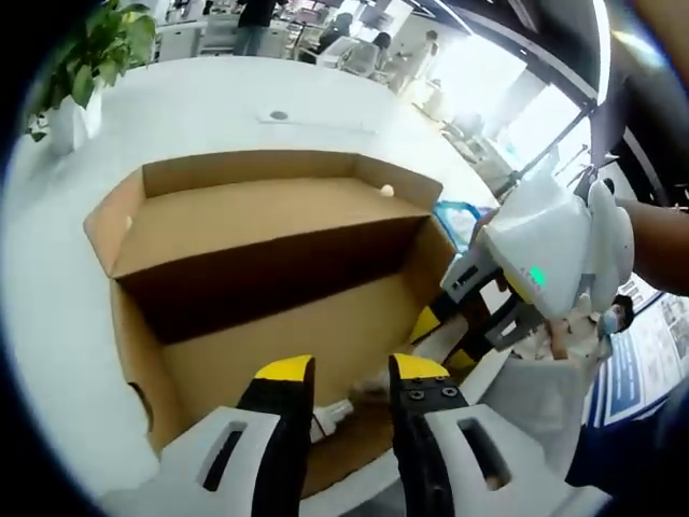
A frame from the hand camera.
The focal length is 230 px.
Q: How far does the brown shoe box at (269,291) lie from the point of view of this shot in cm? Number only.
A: 19.0
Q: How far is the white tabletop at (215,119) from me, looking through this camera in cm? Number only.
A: 30.4
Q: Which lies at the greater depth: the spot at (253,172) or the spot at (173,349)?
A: spot at (253,172)
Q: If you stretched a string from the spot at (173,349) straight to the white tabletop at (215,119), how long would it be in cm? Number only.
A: 38.3
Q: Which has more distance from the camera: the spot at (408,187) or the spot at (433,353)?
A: spot at (408,187)
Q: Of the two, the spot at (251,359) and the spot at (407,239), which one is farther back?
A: spot at (407,239)
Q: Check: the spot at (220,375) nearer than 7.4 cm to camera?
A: No.
